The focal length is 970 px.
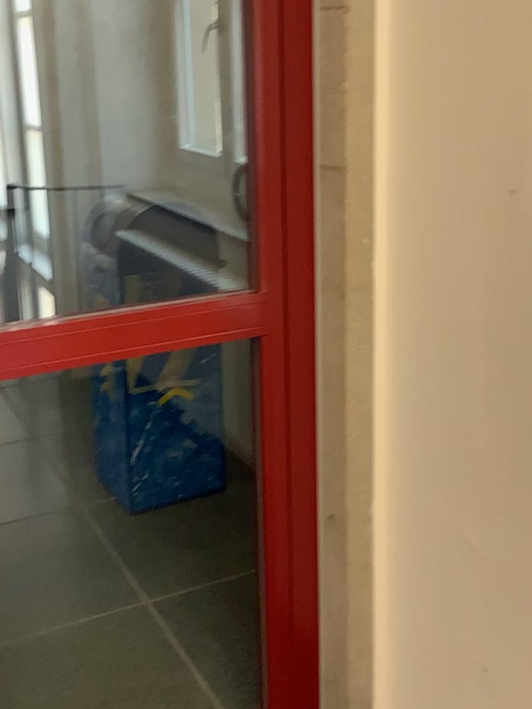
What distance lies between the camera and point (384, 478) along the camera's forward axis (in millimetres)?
2113

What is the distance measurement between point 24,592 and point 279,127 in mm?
1750

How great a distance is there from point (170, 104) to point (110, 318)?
101 inches

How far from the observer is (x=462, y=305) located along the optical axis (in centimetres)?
184

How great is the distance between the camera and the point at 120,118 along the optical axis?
4260 mm

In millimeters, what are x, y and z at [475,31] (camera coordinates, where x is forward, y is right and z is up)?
(1658, 368, 565)

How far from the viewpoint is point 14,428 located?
13.5ft

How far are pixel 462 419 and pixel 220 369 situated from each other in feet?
5.52

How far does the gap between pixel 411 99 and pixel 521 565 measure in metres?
0.89

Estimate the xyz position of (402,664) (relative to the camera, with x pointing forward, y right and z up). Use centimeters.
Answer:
(222, 30, -68)

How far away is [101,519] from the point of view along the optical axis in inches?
133

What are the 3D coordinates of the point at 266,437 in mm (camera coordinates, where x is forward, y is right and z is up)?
(2073, 0, -173)

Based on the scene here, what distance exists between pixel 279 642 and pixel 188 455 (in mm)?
1306

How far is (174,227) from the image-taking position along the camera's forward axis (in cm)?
326

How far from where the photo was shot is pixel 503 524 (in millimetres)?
1857

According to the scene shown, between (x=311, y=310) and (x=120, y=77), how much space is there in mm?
2589

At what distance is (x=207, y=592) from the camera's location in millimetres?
2930

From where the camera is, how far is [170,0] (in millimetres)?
4004
